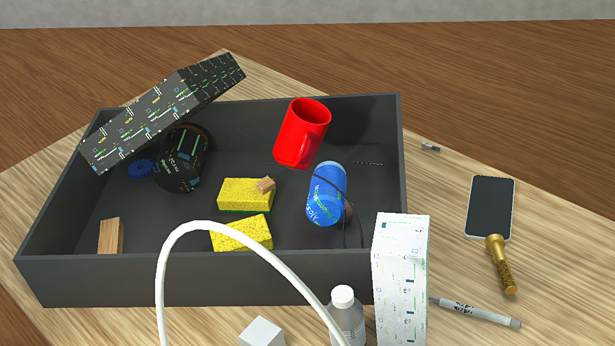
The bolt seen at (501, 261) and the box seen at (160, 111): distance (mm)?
561 millimeters

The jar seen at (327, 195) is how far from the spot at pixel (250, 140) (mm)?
333 millimeters

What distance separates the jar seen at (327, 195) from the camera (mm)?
976 millimeters

